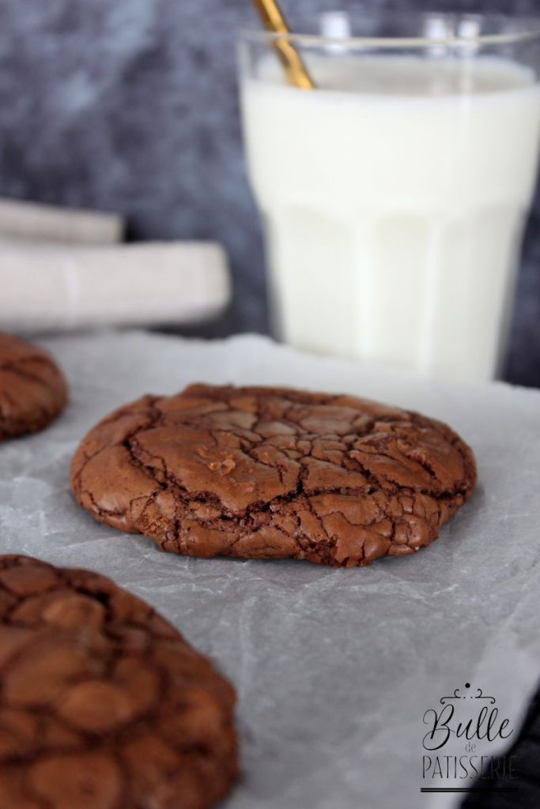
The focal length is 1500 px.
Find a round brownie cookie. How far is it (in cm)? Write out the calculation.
Location: (272, 475)
Edge pixels: (71, 466), (473, 482)
Span in the image = √((473 - 71)² + (482 - 466)²) = 402 px
Actual span ≈ 8.3 cm
Depth = focal length · actual span / span in the image = 1500 · 8.3 / 402 = 31.0 cm
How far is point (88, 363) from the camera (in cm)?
41.5
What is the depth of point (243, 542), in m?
0.298
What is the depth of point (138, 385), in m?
0.396
